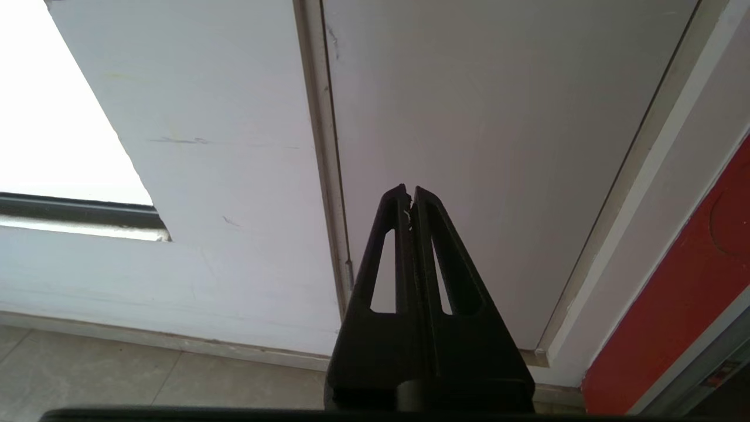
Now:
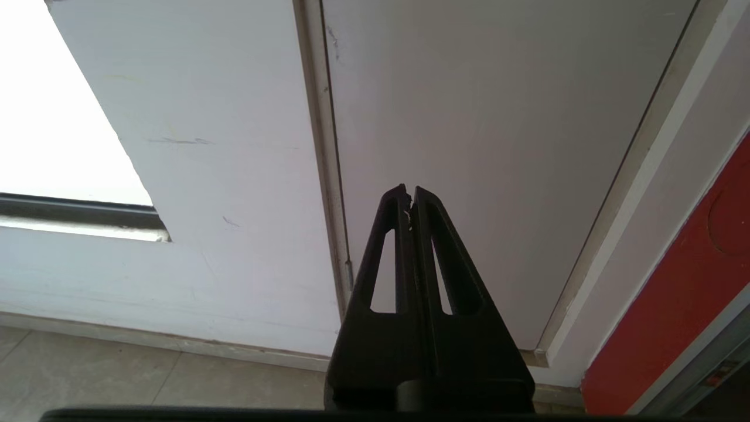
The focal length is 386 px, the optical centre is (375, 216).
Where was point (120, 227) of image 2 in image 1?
[121, 227]
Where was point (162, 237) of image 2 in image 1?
[162, 236]
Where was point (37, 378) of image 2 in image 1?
[38, 377]
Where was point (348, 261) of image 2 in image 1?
[348, 261]
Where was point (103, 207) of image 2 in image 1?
[103, 206]
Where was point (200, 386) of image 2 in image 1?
[200, 385]
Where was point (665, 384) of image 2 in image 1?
[666, 384]
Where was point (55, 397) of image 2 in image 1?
[56, 396]
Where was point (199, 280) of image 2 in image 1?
[199, 280]
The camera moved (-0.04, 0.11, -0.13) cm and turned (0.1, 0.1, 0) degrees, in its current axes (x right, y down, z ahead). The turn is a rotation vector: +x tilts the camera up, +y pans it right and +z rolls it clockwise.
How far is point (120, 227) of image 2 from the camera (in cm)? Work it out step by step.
Match in image 1: (121, 227)
Lens distortion: small
Without the rotation = (121, 227) rotated by (-0.1, -0.1, 0) degrees = (120, 228)
Disparity in y = 228 − 227 = 1 px, too small to triangulate
Depth ≈ 98.2 cm
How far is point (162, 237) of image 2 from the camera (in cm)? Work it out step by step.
Match in image 1: (162, 236)
Lens distortion: small
Without the rotation = (162, 236) rotated by (-0.1, -0.1, 0) degrees = (161, 237)
Disparity in x = 161 − 162 = -1 px, too small to triangulate
Depth ≈ 95.3 cm
